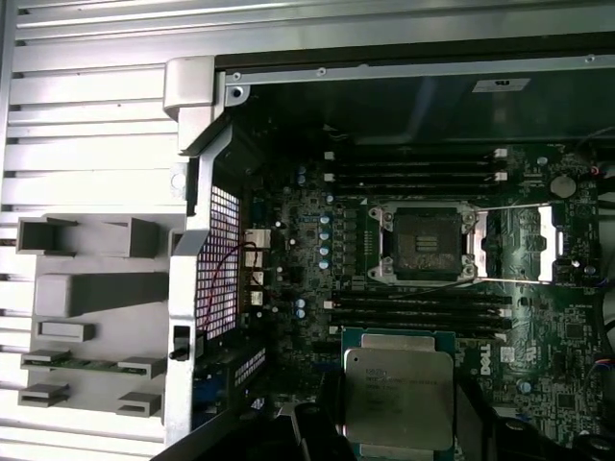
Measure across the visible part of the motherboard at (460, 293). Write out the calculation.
Physical span ≈ 28.6 cm
Edges: (246, 291), (595, 295)
Span in the image = √((595 − 246)² + (295 − 291)²) = 349 px
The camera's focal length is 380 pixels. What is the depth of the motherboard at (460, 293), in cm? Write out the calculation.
Depth = focal length × physical span ÷ span in the image = 380 × 28.6 ÷ 349 = 31.1 cm
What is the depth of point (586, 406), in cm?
29.7
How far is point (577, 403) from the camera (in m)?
0.301
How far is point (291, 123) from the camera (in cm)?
29.7
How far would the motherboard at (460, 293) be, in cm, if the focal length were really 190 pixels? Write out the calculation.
Depth = focal length × physical span ÷ span in the image = 190 × 28.6 ÷ 349 = 15.6 cm
